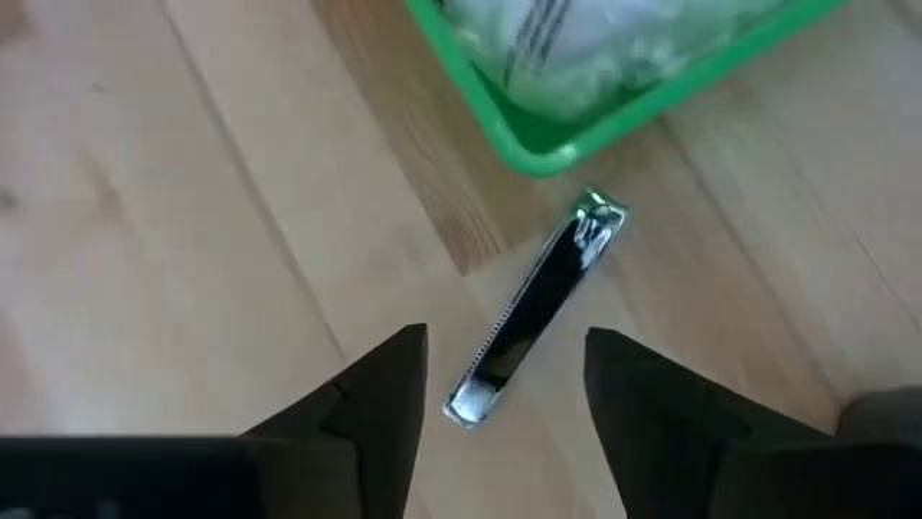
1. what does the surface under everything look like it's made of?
wood planks
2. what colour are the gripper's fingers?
black
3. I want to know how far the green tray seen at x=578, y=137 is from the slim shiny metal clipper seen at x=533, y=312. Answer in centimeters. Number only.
6.6
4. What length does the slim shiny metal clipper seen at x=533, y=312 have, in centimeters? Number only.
8.2
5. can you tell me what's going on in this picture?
a gripper is hovering over a slim shiny metal object that looks like a nail clipper, with a green tray holding clear plastic packaging nearby.
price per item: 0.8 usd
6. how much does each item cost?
each item costs 0.8 usd.
